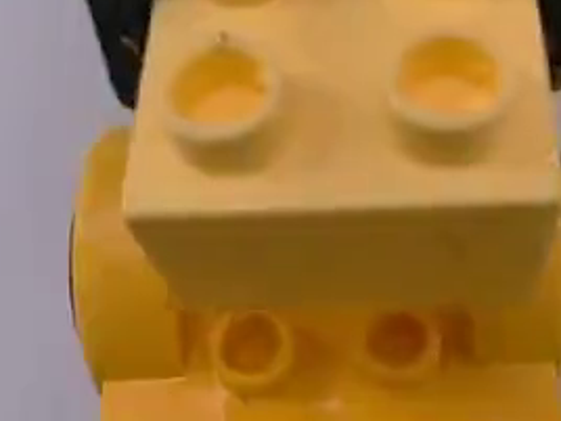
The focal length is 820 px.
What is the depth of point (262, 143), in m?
0.061
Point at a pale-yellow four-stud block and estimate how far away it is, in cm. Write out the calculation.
Position in the image: (340, 250)
Edge pixels: (140, 91), (548, 81)
Size in pixels = sqrt((548 - 140)**2 + (91 - 81)**2) = 408 px
Physical size ~ 3.2 cm
Distance = focal length * physical size / size in pixels = 820 * 3.2 / 408 = 6.4 cm
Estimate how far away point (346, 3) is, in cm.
6.9
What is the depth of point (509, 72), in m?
0.062
